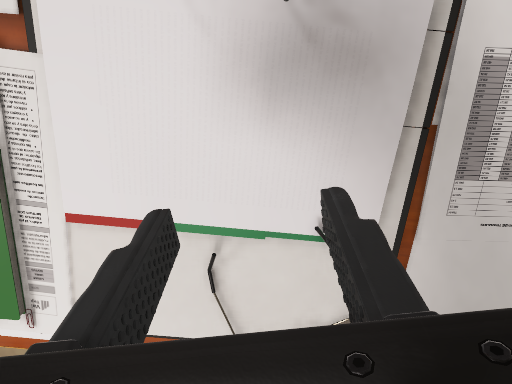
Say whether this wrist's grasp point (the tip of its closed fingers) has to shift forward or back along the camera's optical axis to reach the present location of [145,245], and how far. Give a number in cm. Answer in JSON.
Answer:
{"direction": "back", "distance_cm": 2.8}

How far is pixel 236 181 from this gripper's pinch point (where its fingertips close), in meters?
0.167

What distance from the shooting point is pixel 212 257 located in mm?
327

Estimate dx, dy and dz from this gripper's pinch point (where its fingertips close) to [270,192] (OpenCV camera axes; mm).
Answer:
(17, -11, 168)

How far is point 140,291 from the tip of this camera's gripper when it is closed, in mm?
57

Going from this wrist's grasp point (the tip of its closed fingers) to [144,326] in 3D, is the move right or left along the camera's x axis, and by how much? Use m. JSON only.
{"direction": "left", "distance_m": 0.032}

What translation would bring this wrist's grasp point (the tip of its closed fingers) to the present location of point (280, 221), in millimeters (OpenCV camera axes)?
(27, 16, 179)

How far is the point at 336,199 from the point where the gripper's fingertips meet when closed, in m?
0.040

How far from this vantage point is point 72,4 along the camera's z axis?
26.6 cm

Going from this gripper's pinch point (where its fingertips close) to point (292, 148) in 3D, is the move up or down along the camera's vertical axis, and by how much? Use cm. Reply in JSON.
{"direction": "up", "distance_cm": 4.9}

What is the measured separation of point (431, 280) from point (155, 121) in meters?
0.313

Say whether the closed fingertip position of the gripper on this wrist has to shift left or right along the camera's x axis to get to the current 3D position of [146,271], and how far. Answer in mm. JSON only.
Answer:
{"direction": "left", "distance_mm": 33}

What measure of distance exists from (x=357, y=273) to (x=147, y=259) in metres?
0.070

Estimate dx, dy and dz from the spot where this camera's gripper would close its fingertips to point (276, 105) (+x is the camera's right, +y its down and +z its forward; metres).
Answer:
(0.021, -0.083, 0.139)

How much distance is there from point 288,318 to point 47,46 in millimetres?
339

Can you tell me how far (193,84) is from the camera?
28.6 cm

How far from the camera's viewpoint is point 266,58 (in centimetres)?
27.7

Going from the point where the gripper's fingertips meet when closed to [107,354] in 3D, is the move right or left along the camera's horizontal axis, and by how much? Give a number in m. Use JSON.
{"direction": "left", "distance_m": 0.024}

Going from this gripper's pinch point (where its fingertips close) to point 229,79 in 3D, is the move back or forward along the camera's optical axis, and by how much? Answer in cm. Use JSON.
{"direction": "forward", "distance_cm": 13.2}

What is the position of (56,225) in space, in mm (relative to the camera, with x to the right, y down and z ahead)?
(-197, 33, 345)
